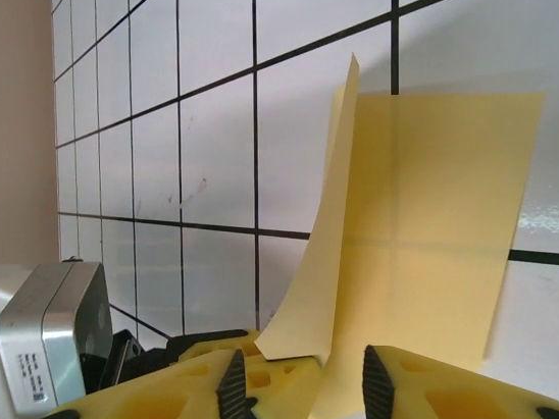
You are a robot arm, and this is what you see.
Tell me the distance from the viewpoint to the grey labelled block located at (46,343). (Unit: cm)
13.7 centimeters

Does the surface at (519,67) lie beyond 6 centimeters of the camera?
yep

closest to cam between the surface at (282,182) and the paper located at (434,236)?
the paper located at (434,236)

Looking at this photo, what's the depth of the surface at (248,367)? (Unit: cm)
17.8 centimeters

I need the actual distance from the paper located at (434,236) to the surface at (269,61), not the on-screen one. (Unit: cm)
14.2 centimeters

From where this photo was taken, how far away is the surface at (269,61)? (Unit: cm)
23.8 centimeters

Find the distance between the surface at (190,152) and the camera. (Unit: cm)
31.4 centimeters

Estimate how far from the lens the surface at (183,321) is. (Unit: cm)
33.1 centimeters

